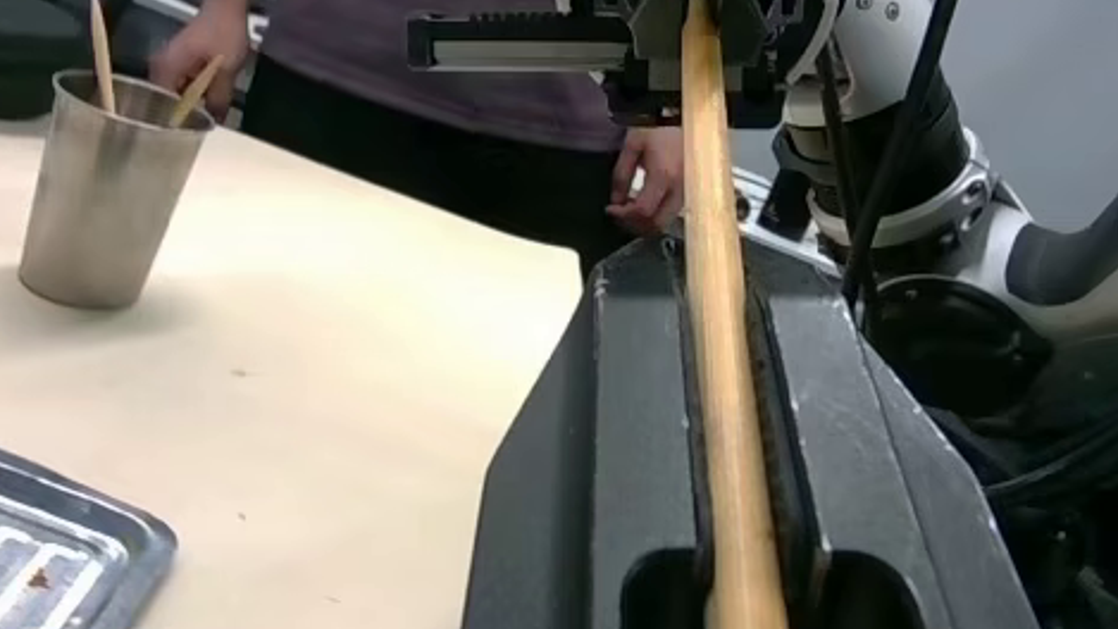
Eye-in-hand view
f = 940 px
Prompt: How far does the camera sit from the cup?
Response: 15.2 inches.

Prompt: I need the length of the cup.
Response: 4.0 inches.

